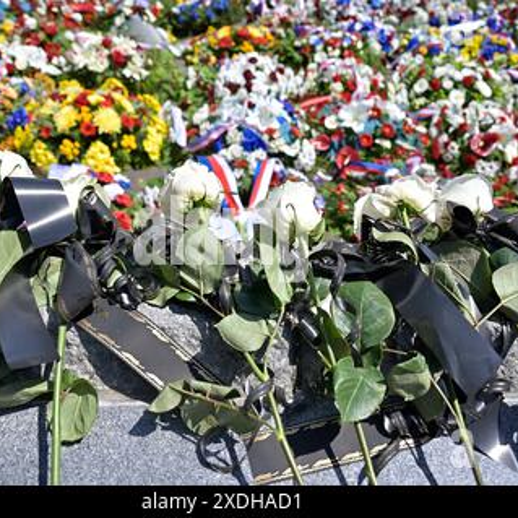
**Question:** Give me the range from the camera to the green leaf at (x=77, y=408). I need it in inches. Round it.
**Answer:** about 31 inches

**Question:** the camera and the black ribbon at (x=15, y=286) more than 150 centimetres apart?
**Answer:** no

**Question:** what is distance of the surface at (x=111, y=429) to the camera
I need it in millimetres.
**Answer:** about 815 millimetres

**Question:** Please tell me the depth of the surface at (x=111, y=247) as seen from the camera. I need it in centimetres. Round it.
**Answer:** about 84 centimetres

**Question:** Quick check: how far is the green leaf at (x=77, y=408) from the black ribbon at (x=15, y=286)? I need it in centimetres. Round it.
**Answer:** about 12 centimetres

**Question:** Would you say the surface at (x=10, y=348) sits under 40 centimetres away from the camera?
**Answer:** no

